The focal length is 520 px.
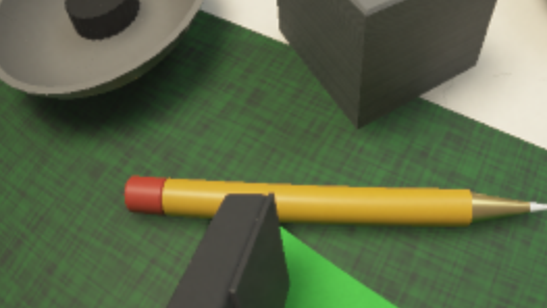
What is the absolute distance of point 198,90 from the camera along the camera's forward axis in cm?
19.9

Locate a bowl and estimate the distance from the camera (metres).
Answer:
(67, 57), 0.210 metres

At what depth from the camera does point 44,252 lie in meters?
0.170

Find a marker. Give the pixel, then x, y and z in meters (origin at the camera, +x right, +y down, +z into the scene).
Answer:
(327, 202), at (0.016, 0.015, 0.157)

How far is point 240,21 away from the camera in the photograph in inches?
8.55

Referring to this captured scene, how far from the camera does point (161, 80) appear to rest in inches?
8.03

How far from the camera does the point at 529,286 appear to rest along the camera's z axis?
14.6 centimetres

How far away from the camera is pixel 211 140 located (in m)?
0.187

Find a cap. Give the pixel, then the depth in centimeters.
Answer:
[102,3], 20.5 centimeters

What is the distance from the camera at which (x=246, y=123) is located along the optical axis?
18.9 cm

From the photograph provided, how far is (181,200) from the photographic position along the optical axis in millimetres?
163
